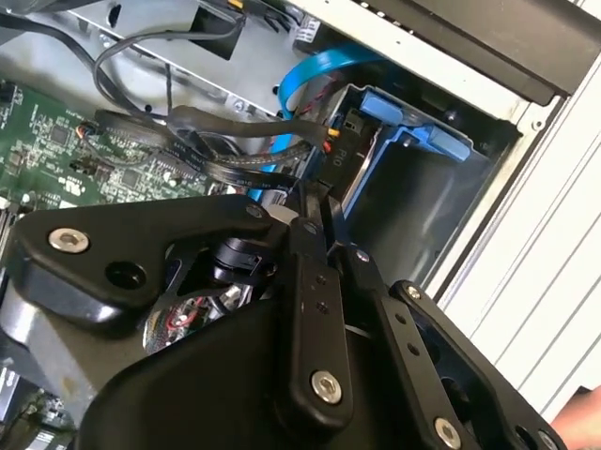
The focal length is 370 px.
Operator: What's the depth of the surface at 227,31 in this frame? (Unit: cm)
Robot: About 18.5 cm
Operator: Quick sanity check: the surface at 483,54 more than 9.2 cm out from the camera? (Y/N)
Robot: Y
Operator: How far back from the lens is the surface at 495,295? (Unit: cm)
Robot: About 34.1 cm
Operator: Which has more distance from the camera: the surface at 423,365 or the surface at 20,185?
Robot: The surface at 20,185
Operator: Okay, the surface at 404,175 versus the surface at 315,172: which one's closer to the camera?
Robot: The surface at 315,172
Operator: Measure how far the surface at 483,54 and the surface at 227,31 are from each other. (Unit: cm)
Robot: About 12.1 cm
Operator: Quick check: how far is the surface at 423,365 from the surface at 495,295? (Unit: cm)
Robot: About 30.5 cm
